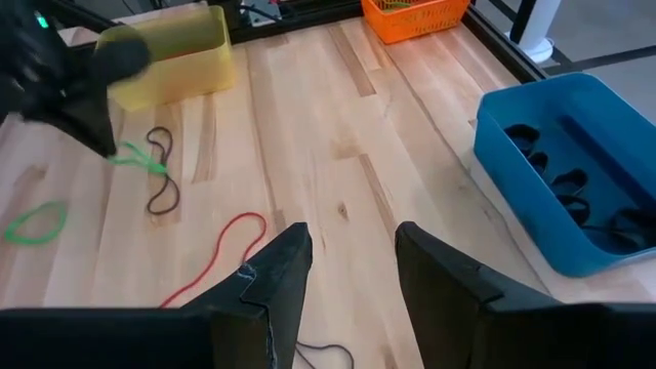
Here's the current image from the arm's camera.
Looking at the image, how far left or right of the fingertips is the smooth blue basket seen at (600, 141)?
It comes to 27.3 centimetres right.
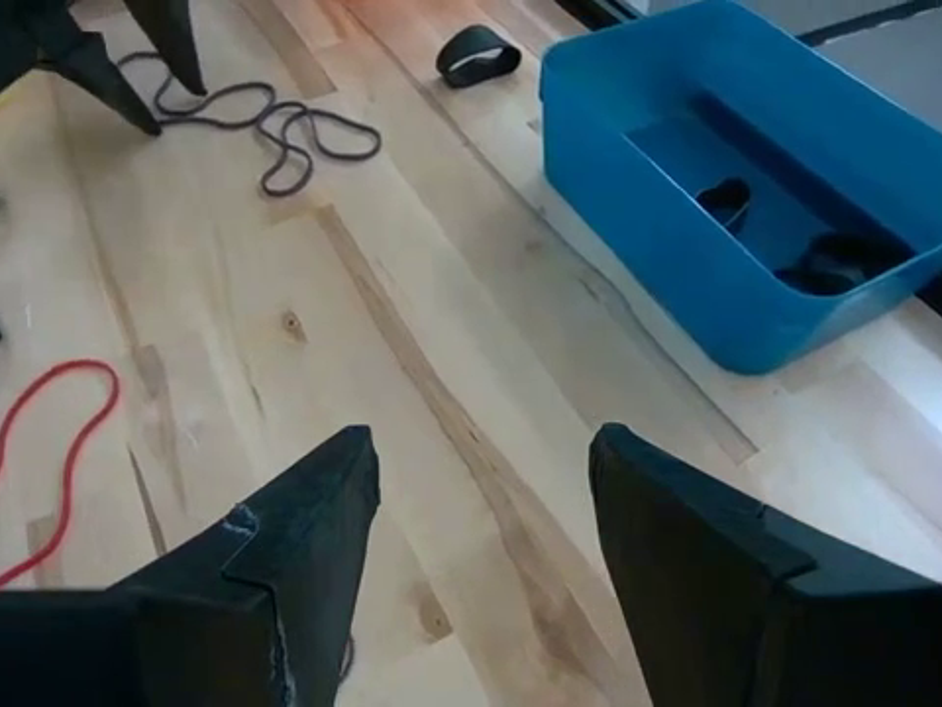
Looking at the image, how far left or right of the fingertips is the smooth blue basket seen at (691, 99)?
It comes to 14.3 centimetres right.
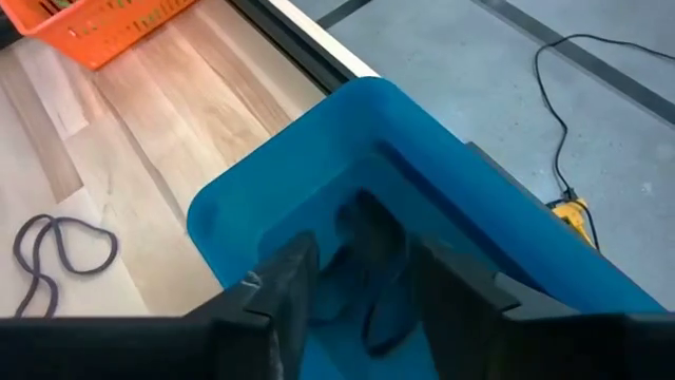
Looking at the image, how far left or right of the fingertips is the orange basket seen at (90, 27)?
It comes to 20.7 centimetres left.
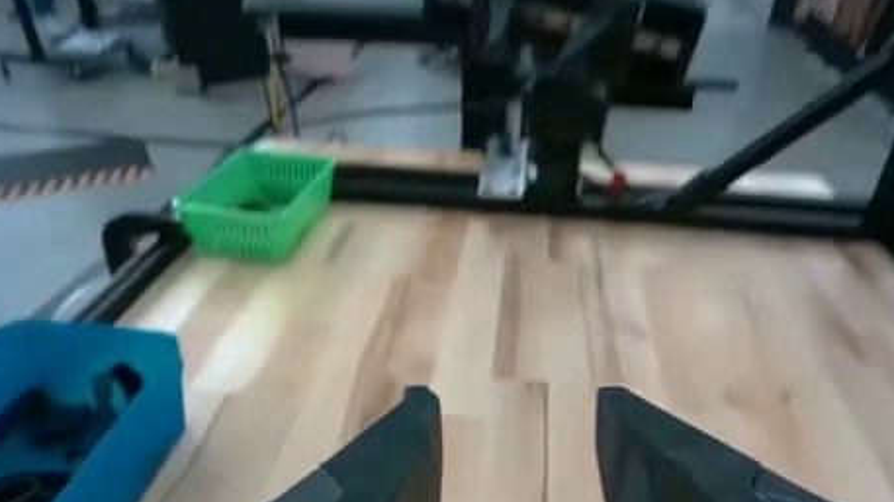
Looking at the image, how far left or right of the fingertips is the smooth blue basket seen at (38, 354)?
It comes to 29.6 centimetres left.
